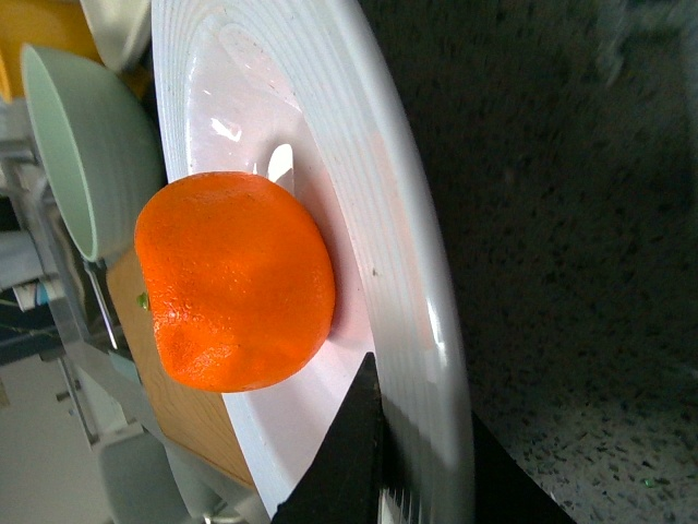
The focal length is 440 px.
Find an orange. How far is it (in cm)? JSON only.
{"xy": [235, 278], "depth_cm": 12.5}
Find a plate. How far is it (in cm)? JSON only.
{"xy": [360, 197], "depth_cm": 6.9}
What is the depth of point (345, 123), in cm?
6.6
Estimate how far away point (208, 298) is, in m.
0.123
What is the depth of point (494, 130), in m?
0.109
